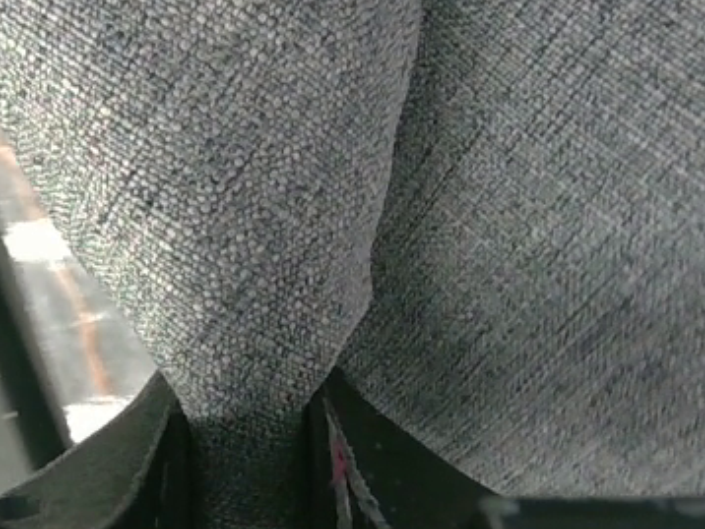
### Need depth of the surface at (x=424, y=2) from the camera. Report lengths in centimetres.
11.1 centimetres.

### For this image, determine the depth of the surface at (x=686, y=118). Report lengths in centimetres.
10.6 centimetres.

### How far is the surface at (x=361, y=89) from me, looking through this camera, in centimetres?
9.4 centimetres.

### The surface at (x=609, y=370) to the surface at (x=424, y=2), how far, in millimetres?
62 millimetres.

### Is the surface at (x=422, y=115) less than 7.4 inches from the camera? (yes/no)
Yes.

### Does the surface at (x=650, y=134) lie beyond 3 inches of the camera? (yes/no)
Yes.

